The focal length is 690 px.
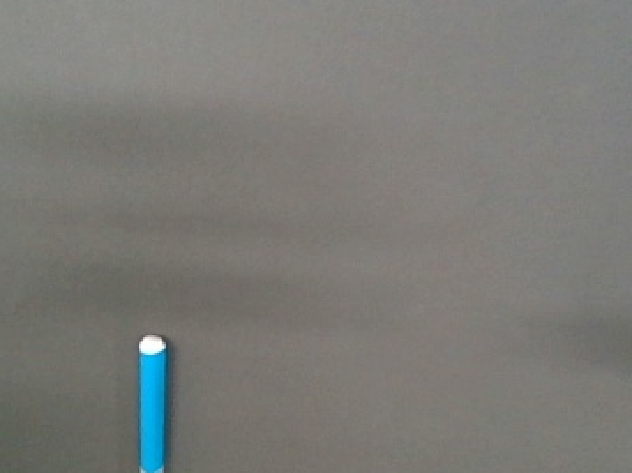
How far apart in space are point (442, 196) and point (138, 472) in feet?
0.90

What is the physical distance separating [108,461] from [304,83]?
0.28m

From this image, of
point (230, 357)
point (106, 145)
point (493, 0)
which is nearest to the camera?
point (493, 0)

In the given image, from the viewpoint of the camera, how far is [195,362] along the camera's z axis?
41.3cm

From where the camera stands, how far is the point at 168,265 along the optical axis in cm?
39.3

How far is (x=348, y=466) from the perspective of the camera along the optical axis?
423 millimetres

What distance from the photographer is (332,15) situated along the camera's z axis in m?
0.34

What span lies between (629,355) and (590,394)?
0.03 meters

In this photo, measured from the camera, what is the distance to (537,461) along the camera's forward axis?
1.320 ft

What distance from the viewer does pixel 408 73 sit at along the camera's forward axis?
0.34 metres

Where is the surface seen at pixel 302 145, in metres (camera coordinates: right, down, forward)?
(-0.007, -0.047, 0.359)

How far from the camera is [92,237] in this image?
1.291 feet

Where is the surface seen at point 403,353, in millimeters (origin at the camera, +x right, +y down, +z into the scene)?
(50, 68, 391)

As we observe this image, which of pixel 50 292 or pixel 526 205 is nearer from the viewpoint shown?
pixel 526 205

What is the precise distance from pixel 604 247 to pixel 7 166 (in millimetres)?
328

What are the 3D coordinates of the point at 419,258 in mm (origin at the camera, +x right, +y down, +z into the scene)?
(56, 12, 370)

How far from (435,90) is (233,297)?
159 millimetres

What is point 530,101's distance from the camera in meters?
0.34

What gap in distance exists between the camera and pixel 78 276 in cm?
40.4

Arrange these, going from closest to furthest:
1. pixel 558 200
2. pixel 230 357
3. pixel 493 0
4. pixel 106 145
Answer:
pixel 493 0
pixel 558 200
pixel 106 145
pixel 230 357

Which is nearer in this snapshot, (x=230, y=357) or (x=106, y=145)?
(x=106, y=145)

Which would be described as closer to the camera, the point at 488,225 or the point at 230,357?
the point at 488,225

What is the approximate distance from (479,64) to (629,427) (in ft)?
0.74
